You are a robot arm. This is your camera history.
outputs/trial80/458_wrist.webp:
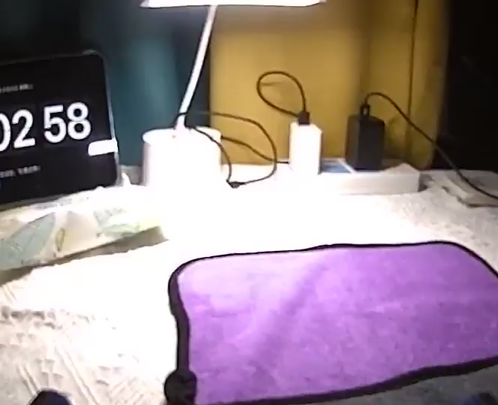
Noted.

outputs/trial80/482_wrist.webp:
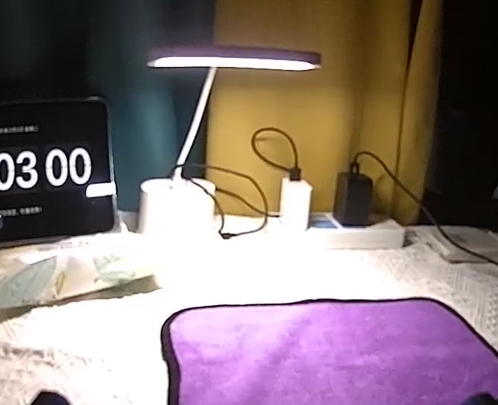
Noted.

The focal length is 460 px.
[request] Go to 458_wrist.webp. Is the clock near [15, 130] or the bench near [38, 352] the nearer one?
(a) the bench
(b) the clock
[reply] a
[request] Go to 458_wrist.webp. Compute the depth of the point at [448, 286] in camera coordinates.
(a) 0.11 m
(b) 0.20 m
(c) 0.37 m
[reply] c
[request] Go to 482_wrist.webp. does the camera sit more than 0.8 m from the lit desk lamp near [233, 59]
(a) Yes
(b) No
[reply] b
